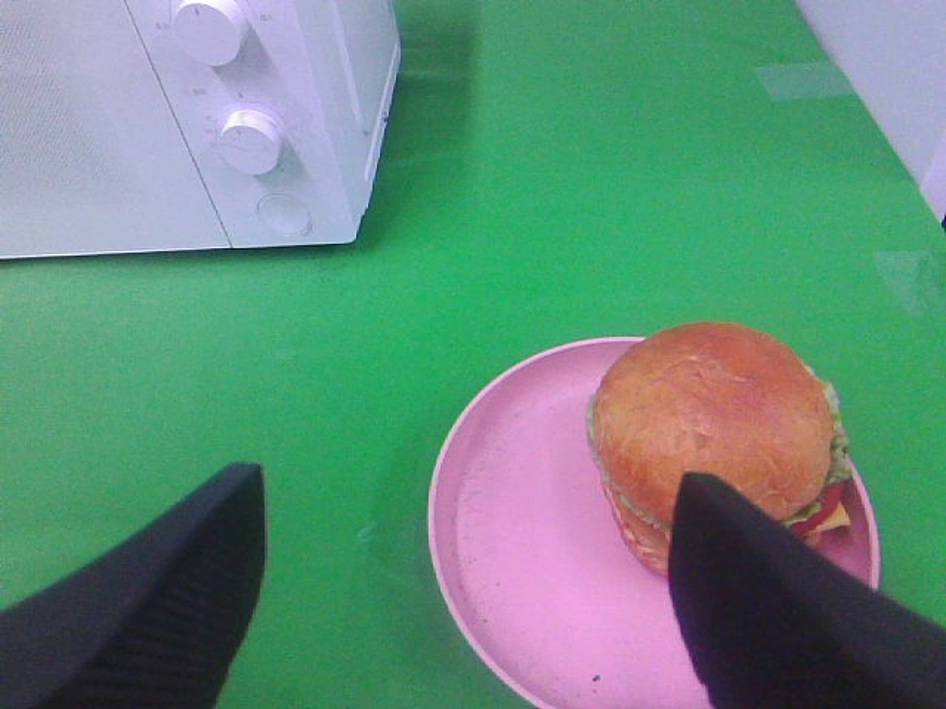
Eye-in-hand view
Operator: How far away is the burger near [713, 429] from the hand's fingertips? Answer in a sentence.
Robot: Right now, the burger near [713, 429] is 0.189 m from the gripper tips.
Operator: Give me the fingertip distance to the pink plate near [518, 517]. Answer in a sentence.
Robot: From the fingertips, the distance to the pink plate near [518, 517] comes to 0.260 m.
